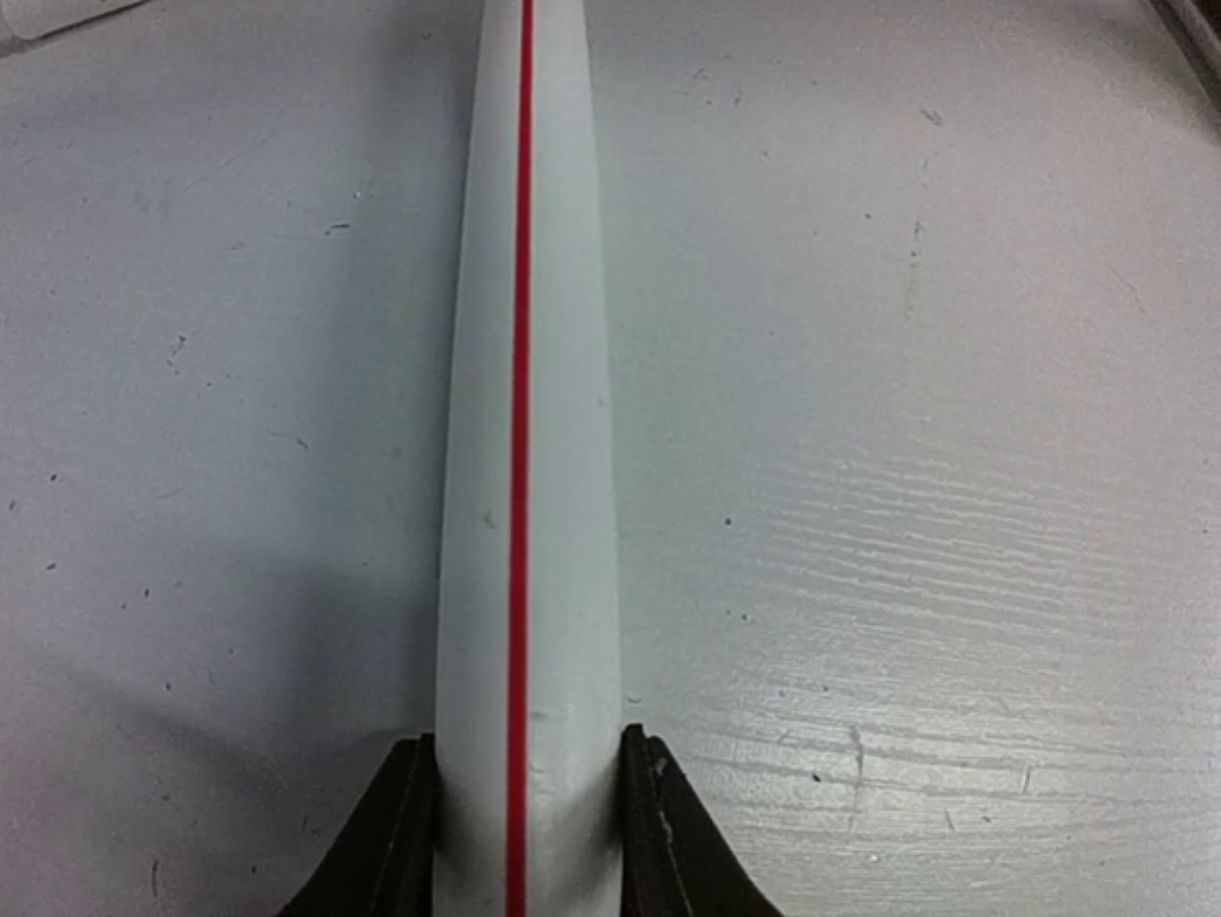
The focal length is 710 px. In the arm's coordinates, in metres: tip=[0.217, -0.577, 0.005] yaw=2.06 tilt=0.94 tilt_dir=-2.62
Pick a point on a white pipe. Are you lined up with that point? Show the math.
White pipe: at (565, 713)
Where the gripper would land if lowered straight down: (538, 762)
Error right in the image: about 0.004 m
Error up in the image: about 0.007 m
Image right, in the arm's axes = (cos(yaw), sin(yaw)) = (cos(2.06), sin(2.06)) = (-0.470, 0.883)
Image up, in the arm's axes = (-sin(yaw), cos(yaw)) = (-0.883, -0.470)
Move = error right * image right + error up * image up = 0.004 * (-0.470, 0.883) + 0.007 * (-0.883, -0.470) = (-0.008, 0.000) m
Target = tip + move = (0.217, -0.577) + (-0.008, 0.000) = (0.209, -0.577) m
Length of the move = sqrt((-0.008)^2 + 0.000^2) = 0.008 m
Lined up (within 0.02 m)? 0.008 < 0.02, so yes
